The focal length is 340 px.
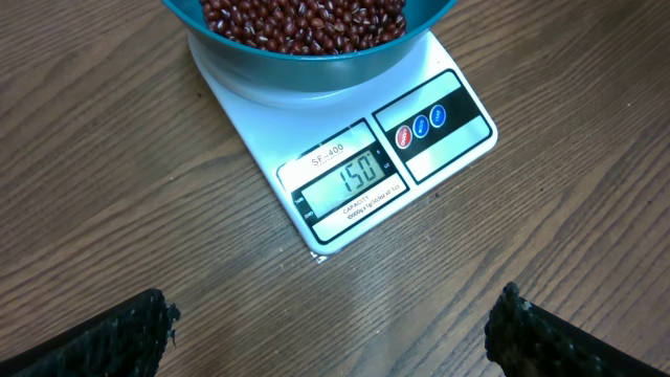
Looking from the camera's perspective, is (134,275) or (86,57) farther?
(86,57)

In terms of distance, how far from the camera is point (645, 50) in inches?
10.85

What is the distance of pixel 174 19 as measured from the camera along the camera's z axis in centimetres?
25.4

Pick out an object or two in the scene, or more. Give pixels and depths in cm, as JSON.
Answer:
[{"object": "bowl", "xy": [313, 60], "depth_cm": 13.9}, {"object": "scale", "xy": [262, 125], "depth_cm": 21.7}]

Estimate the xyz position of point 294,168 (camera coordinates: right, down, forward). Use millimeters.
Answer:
(-26, -14, 214)

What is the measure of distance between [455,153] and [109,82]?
0.814 ft

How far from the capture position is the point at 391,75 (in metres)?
0.23

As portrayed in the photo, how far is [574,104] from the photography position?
0.26 m

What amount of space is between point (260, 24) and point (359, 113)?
0.260 feet

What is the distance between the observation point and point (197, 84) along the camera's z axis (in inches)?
9.61

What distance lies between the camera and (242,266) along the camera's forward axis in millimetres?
218

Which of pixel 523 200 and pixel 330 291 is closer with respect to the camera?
pixel 330 291

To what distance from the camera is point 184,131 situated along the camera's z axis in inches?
9.28

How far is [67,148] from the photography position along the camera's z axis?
0.23m

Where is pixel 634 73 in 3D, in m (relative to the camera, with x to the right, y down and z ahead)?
(0.240, -0.093, 0.270)

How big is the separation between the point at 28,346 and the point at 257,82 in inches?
8.11

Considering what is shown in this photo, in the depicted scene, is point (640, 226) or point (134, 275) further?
point (640, 226)

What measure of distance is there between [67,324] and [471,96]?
0.30 metres
